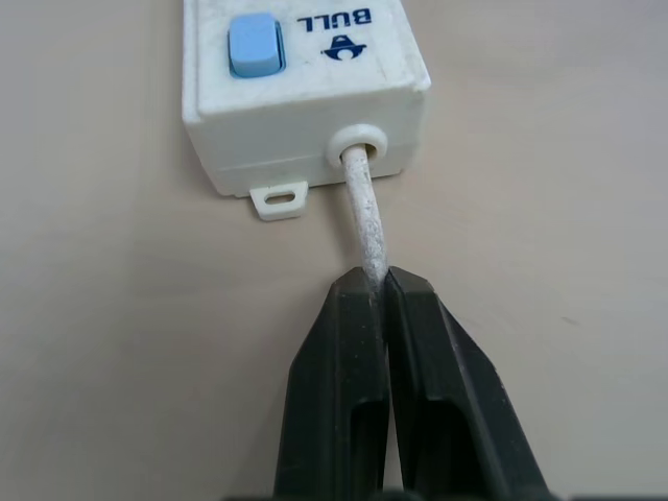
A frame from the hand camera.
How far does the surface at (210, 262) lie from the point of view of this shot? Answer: 11cm
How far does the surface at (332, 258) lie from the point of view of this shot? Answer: 11cm
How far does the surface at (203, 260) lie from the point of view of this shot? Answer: 11cm
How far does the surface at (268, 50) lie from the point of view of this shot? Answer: 10cm
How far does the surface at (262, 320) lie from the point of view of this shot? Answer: 10cm
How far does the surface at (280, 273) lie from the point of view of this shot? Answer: 11cm
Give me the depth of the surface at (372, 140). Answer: 10cm
